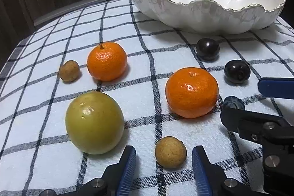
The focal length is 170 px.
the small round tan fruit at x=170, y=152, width Roughly 22 millimetres
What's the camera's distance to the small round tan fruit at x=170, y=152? Roughly 113 millimetres
